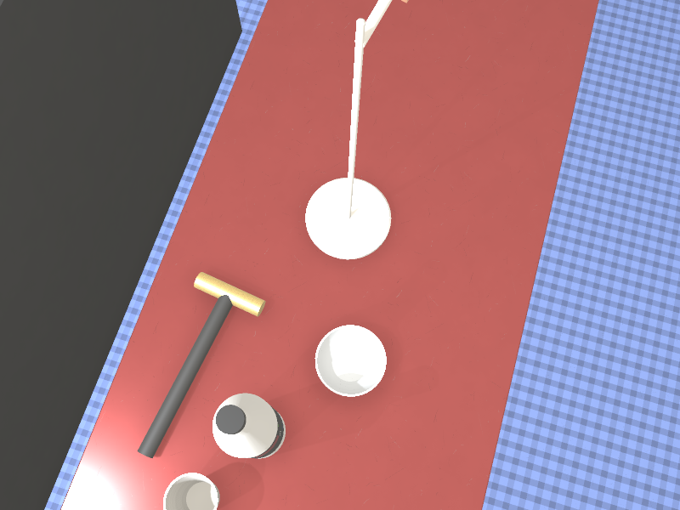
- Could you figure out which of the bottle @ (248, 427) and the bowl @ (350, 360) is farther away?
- It would be the bowl.
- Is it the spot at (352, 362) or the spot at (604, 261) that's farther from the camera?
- My answer is the spot at (604, 261).
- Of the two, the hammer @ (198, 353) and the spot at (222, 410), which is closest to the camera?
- The spot at (222, 410), I think.
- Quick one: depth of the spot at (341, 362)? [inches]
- 40 inches.
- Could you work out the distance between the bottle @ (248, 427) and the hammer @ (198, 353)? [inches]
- Roughly 11 inches in a straight line.
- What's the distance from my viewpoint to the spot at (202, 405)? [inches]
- The camera is 39 inches from the spot at (202, 405).
